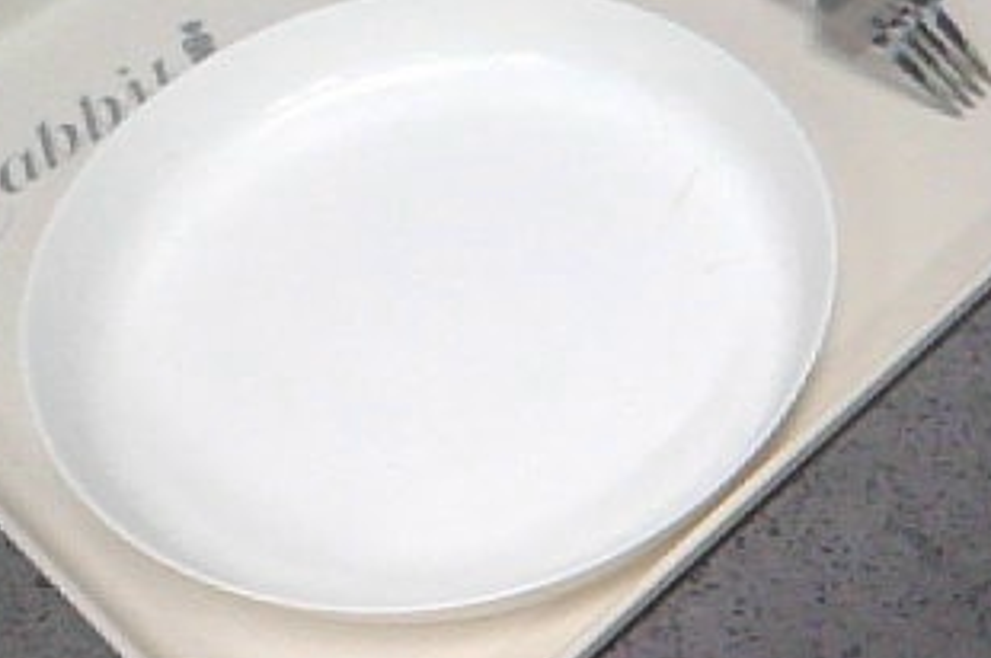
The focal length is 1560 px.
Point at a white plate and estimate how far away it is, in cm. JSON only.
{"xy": [436, 295], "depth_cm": 37.1}
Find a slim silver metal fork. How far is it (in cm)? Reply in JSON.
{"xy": [883, 14], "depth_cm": 40.0}
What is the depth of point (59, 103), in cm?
42.0
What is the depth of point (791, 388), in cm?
33.4
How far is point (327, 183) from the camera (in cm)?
39.3
